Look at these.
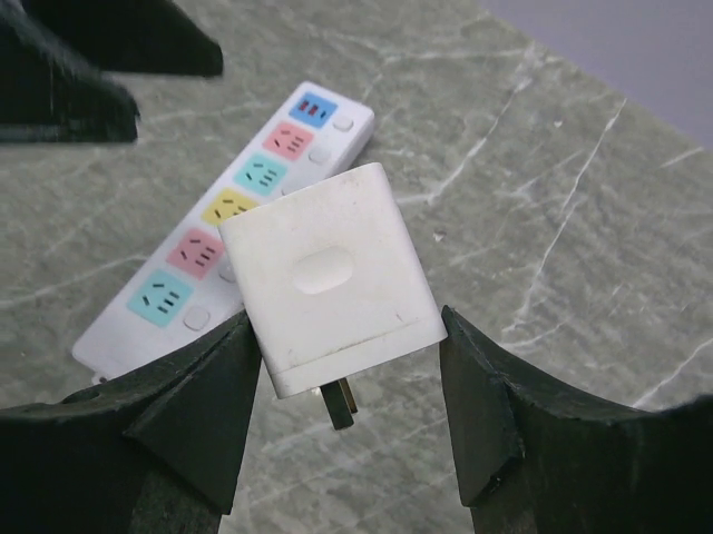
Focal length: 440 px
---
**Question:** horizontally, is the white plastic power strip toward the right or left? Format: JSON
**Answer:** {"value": "left"}

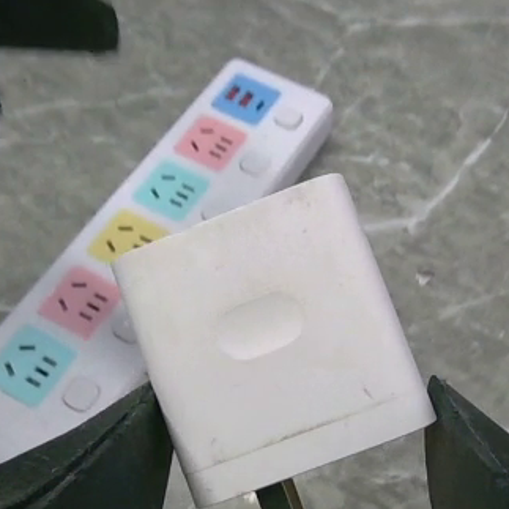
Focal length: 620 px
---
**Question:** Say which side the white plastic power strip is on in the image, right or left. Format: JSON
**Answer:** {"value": "left"}

